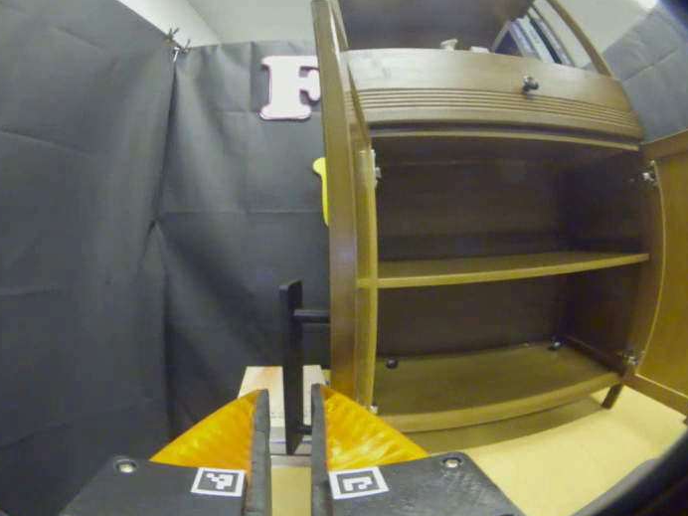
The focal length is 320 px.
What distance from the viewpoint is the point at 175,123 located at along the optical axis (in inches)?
38.69

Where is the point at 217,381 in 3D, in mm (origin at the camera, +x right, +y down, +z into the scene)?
(-427, 509, 989)

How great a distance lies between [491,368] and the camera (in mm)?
701

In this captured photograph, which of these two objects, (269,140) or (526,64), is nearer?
(526,64)

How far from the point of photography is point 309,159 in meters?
1.116

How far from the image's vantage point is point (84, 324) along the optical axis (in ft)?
1.893

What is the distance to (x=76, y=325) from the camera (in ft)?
1.816

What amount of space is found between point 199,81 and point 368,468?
1451 mm

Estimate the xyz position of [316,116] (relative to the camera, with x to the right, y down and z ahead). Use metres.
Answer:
(-0.090, -0.630, 1.139)

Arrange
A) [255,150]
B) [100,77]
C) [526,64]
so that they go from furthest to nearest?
[255,150], [100,77], [526,64]

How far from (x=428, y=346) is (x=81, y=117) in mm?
1235

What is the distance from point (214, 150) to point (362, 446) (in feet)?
3.846

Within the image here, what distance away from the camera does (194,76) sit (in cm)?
103.2

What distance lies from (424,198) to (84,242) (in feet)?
2.903

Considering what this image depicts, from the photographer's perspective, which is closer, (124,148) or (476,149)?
(476,149)

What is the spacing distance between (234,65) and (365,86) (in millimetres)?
1043

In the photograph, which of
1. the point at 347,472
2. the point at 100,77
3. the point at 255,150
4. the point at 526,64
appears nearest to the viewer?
the point at 347,472

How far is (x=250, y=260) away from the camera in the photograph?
1041 millimetres

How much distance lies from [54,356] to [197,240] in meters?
0.636

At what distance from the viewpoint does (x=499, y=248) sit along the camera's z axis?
0.784 metres

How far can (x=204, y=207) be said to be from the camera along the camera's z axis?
0.997m

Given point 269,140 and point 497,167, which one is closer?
point 497,167

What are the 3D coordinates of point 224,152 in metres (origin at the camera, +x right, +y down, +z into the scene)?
(-0.428, -0.437, 1.039)
